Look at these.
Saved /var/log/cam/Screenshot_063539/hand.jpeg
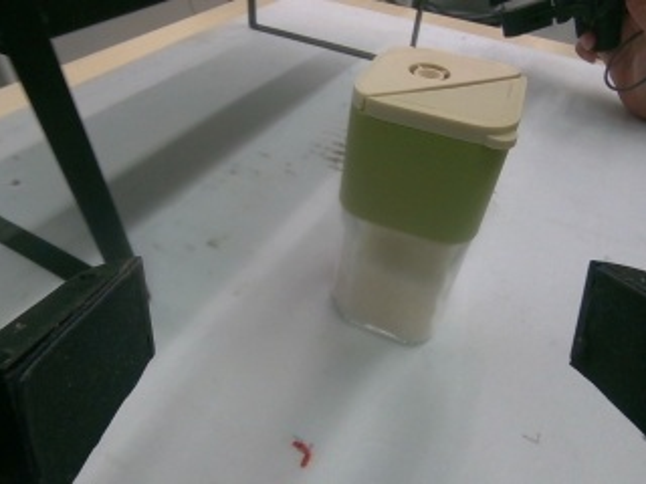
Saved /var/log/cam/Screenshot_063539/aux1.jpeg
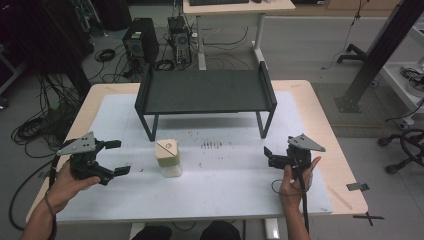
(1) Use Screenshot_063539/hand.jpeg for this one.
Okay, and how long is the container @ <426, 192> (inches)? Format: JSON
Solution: {"value_in": 5.3}
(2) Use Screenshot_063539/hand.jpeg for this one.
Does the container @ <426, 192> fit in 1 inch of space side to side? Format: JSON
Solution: {"value": false}
